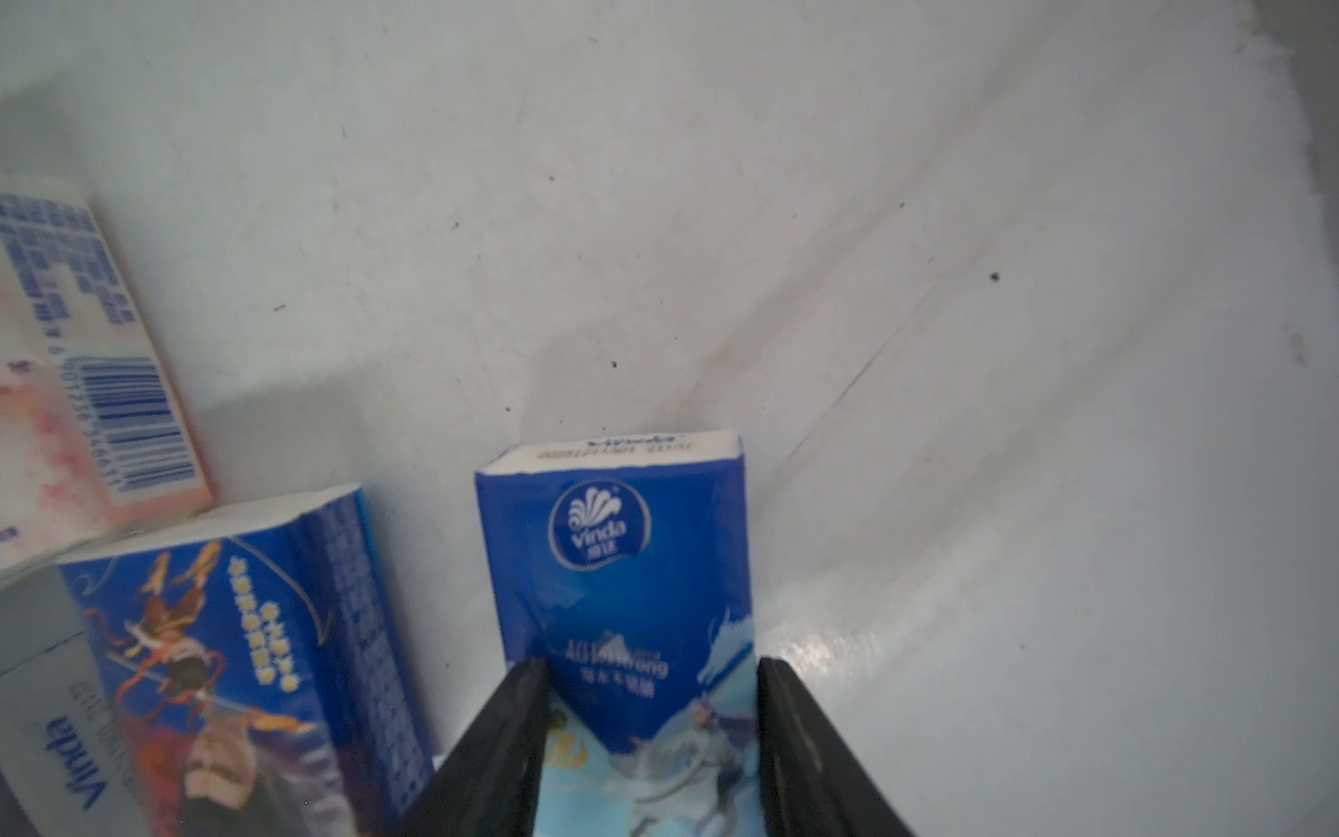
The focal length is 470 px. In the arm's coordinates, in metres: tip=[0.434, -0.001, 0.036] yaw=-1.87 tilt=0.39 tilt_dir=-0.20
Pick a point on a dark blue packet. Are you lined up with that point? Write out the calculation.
Dark blue packet: at (616, 566)
Going straight down, the gripper lands at: (655, 686)
Gap right in the picture ≈ -0.006 m
Gap up in the picture ≈ 0.029 m
Picture right, in the arm's axes = (cos(yaw), sin(yaw)) = (cos(-1.87), sin(-1.87)) = (-0.295, -0.956)
Picture up, in the arm's axes = (-sin(yaw), cos(yaw)) = (0.956, -0.295)
Move = gap right × picture right + gap up × picture up = -0.006 × (-0.295, -0.956) + 0.029 × (0.956, -0.295) = (0.029, -0.003) m
New position = tip + move = (0.434, -0.001) + (0.029, -0.003) = (0.463, -0.004) m
Length of the move = √(0.029² + (-0.003)²) = 0.029 m
Lined up (within 0.02 m)? 0.029 ≥ 0.02, so no
